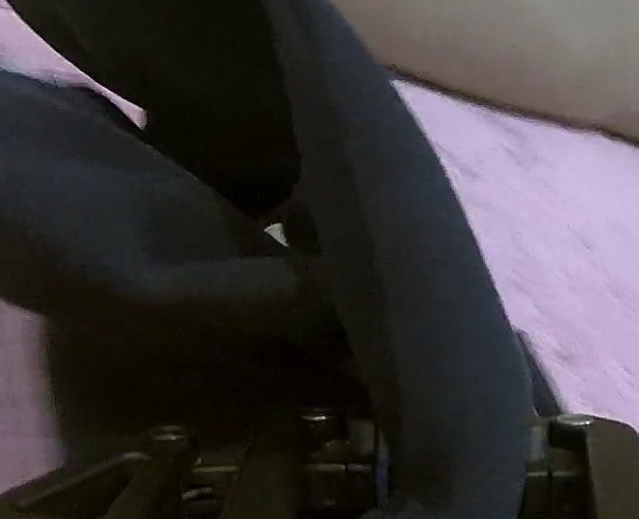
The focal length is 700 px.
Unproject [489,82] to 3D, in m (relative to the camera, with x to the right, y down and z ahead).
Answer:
(0.175, -0.187, 0.700)

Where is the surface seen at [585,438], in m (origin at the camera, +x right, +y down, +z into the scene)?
(0.037, 0.026, 0.091)

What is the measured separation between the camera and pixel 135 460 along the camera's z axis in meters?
0.091

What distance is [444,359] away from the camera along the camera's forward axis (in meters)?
0.090

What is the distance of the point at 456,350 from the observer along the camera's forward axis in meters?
0.090

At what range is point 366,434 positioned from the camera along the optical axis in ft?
0.337

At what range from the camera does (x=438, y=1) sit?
60.2cm

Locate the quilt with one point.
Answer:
(637, 266)

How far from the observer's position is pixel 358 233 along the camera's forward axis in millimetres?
94

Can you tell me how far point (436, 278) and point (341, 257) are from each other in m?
0.014

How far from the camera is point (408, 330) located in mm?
91

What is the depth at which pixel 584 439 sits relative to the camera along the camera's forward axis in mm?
91
